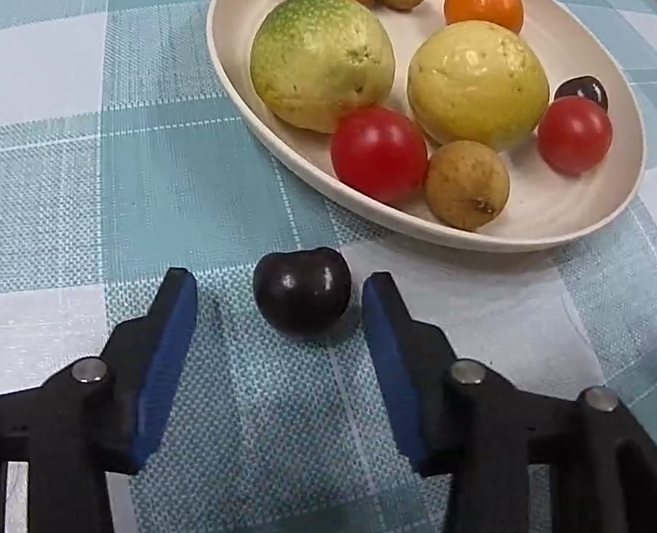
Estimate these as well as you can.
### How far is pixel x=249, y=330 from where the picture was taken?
Judging by eye, pixel x=249, y=330 is 13.0 centimeters from the camera.

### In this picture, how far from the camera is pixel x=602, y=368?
The range from the camera to pixel x=602, y=368 is 14.2 centimeters.

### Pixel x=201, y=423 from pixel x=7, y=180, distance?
A string stretched from pixel x=201, y=423 to pixel x=7, y=180 would measure 10.7 centimeters.

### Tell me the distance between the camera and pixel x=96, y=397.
Pixel x=96, y=397 sits 7.3 centimeters from the camera.

